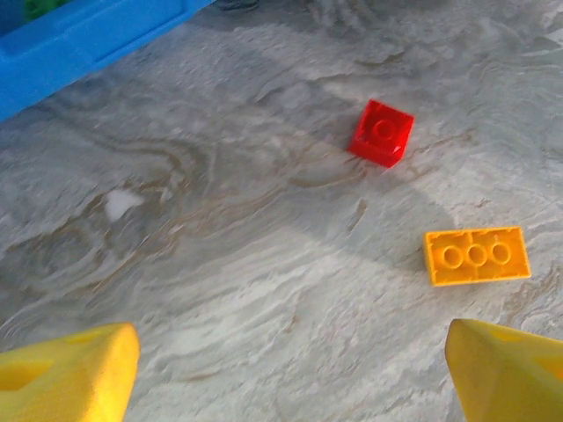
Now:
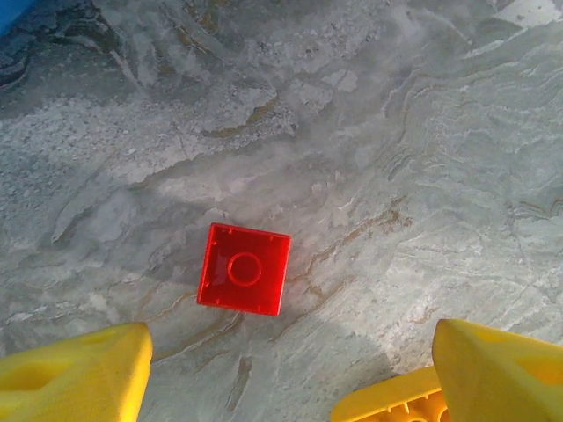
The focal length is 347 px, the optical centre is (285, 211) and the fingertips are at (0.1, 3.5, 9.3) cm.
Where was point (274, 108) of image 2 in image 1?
[401, 58]
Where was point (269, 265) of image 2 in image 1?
[400, 131]
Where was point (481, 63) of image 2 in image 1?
[533, 61]
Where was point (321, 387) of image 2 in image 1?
[409, 231]
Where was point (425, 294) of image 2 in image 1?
[483, 190]
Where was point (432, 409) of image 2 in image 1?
[487, 242]
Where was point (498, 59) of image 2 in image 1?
[544, 61]
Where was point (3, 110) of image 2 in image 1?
[240, 21]
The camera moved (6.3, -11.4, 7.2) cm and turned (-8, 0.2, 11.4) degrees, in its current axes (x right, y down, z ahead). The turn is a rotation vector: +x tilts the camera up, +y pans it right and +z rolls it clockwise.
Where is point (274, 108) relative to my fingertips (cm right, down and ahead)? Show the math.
In image 1: (401, 58)
Lens distortion: small
Corrected for the turn = (401, 58) rotated by (8, -0.2, -11.4) degrees = (369, -26)
Disparity in y = -26 - 108 = -134 px
Pixels from centre = -26 - 211 = -237 px
Depth = (focal length * move down - pixels from centre * move ahead) / disparity = (347 * (-11.4) - (-237) * 7.2) / (-134) = (-3955.8 - (-1706.4)) / (-134) = -2249.4 / (-134) = 16.8 cm
Right of the camera = (x - centre x) * depth / focal length = (274 - 285) * 16.8 / 347 = -0.5 cm
Down from the camera = (y - centre y) * depth / focal length = (108 - 211) * 16.8 / 347 = -5.0 cm
Offset = (right, down, depth) - fingertips = (-0.5, -5.0, 16.8) - (0.1, 3.5, 9.3) = (-0.6, -8.5, 7.5) cm
Would the fingertips close on that exact spot? no
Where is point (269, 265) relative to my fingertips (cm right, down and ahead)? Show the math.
In image 1: (400, 131)
Lens distortion: small
Corrected for the turn = (400, 131) rotated by (8, -0.2, -11.4) degrees = (380, 56)
Disparity in y = 56 - 265 = -209 px
Pixels from centre = 56 - 211 = -155 px
Depth = (focal length * move down - pixels from centre * move ahead) / disparity = (347 * (-11.4) - (-155) * 7.2) / (-209) = (-3955.8 - (-1116)) / (-209) = -2839.8 / (-209) = 13.6 cm
Right of the camera = (x - centre x) * depth / focal length = (269 - 285) * 13.6 / 347 = -0.6 cm
Down from the camera = (y - centre y) * depth / focal length = (265 - 211) * 13.6 / 347 = 2.1 cm
Offset = (right, down, depth) - fingertips = (-0.6, 2.1, 13.6) - (0.1, 3.5, 9.3) = (-0.7, -1.4, 4.3) cm
Would the fingertips close on that exact spot? no
